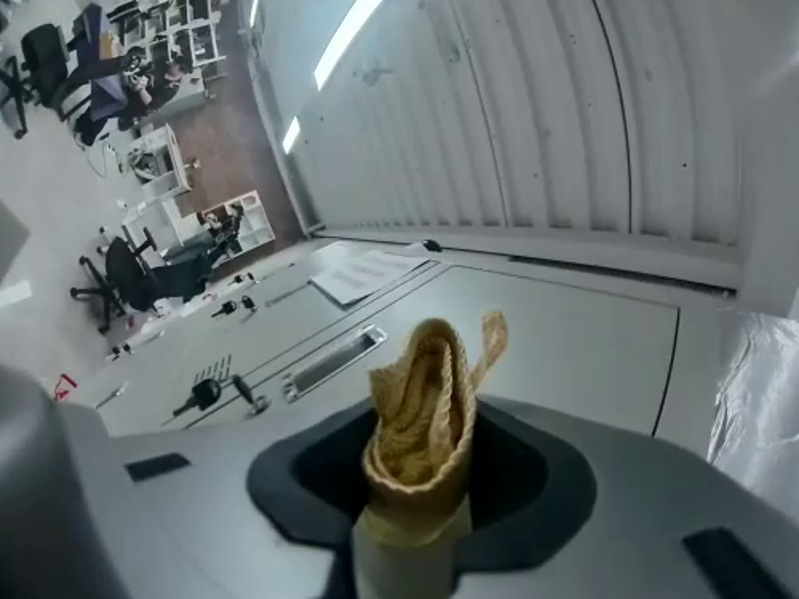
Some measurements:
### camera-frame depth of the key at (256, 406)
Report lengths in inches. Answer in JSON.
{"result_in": 7}

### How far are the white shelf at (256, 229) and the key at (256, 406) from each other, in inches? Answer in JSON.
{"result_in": 209}

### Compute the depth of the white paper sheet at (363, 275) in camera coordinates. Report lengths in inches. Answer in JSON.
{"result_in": 16}

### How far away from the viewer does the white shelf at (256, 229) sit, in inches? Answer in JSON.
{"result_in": 166}

